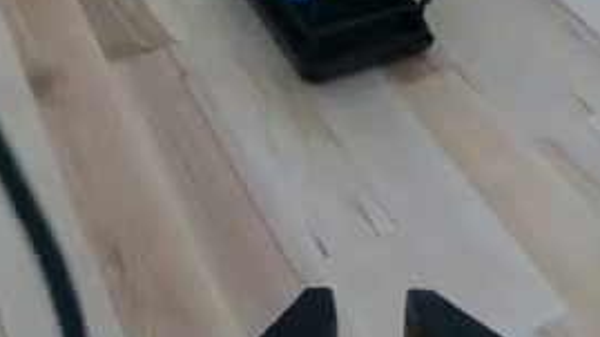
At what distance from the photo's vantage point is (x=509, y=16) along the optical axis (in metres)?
0.432

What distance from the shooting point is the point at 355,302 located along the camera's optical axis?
0.309 metres

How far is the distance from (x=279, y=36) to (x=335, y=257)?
0.141 m

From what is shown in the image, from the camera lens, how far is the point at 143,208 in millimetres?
338

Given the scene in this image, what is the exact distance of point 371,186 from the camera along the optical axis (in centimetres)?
34.9

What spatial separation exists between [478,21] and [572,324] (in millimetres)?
197

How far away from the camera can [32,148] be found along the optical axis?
0.360 metres

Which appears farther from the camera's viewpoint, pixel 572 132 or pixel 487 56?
pixel 487 56

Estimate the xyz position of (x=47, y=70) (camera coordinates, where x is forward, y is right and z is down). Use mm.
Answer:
(396, -137, -53)

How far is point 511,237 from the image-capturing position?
1.087 feet

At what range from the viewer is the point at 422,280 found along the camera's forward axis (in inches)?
12.43

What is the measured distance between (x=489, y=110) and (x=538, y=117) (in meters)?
0.025

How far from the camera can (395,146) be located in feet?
1.197

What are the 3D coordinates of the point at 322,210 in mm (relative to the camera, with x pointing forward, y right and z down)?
(339, 11, 20)

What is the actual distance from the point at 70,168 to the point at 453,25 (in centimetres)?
23.0

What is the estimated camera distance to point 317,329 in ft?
0.288

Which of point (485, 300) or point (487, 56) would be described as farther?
point (487, 56)

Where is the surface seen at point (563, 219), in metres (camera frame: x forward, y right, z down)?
(0.338, 0.123, 0.024)

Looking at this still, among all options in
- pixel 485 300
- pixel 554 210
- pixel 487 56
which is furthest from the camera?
pixel 487 56

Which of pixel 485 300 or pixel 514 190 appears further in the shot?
pixel 514 190

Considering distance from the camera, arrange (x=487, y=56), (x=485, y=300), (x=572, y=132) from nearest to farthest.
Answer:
(x=485, y=300) < (x=572, y=132) < (x=487, y=56)

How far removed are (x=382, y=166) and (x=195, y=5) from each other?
160 millimetres

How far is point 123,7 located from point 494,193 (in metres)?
0.239
